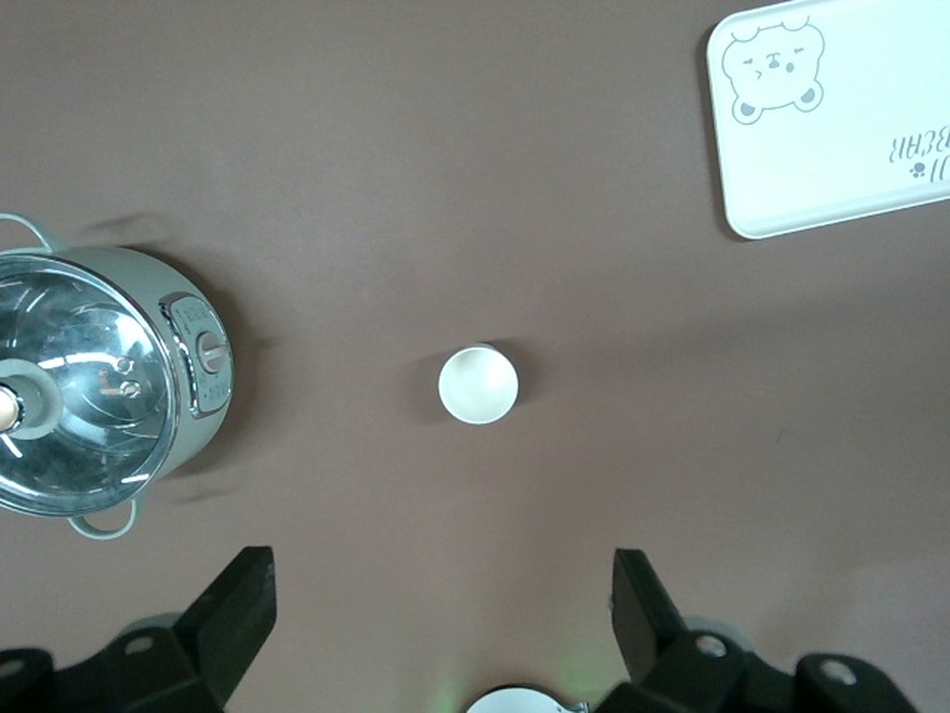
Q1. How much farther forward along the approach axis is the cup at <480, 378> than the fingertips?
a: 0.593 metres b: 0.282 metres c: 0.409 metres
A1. c

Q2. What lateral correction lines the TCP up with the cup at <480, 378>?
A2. right: 0.010 metres

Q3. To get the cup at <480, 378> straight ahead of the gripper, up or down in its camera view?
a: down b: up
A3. b

